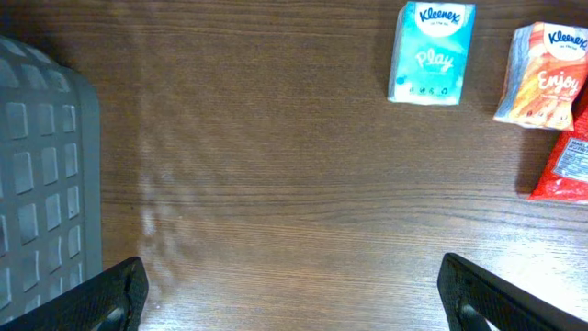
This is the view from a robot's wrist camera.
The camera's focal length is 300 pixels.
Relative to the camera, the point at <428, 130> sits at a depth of 26.8cm.
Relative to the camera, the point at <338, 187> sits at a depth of 28.4cm.
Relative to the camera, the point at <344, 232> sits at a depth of 29.1cm.
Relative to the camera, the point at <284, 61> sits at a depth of 26.8cm.
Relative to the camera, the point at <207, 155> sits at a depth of 28.9cm.
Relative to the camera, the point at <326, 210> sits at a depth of 28.9cm.
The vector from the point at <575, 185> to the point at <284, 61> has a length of 26.7cm.
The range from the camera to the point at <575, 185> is 24.5cm.
